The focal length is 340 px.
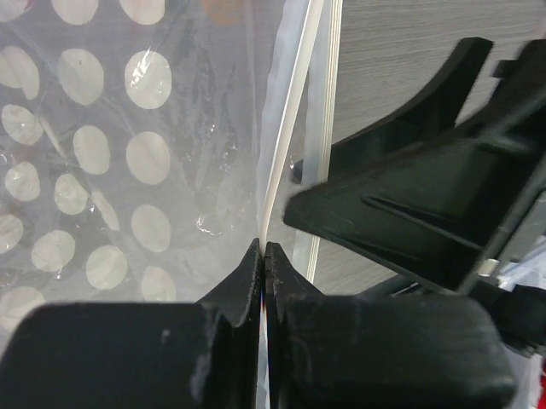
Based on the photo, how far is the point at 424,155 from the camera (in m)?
0.128

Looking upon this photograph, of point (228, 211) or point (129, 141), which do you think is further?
point (228, 211)

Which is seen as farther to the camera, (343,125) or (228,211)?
(343,125)

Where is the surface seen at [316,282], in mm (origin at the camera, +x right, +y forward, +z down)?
(51, 397, 90)

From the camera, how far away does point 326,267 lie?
1.310 feet

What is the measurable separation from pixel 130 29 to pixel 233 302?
26.0cm

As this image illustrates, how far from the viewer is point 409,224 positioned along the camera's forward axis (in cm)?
14.2

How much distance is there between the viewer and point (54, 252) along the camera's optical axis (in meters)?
0.265

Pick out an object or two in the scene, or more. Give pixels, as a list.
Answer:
- zipper [294,111]

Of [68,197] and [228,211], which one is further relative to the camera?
[228,211]

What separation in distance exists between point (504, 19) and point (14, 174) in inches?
24.10

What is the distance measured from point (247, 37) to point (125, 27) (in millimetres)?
101

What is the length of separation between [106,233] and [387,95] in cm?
33.5

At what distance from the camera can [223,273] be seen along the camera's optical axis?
334 millimetres

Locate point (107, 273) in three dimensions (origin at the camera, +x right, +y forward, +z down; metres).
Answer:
(-0.144, 0.287, 0.058)

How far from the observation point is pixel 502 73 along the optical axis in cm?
15.7

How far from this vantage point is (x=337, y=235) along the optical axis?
148 millimetres

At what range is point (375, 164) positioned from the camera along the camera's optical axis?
0.454 ft
